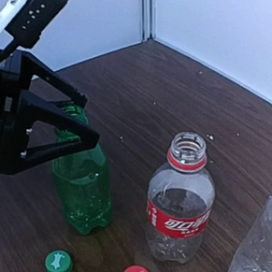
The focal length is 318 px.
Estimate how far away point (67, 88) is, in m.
0.29
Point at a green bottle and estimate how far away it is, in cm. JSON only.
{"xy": [82, 182], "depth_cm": 30.2}
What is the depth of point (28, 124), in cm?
21.9
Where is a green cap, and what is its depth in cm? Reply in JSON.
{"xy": [58, 265], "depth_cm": 33.0}
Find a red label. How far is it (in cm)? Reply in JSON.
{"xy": [178, 224], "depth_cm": 27.2}
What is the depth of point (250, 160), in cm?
44.5
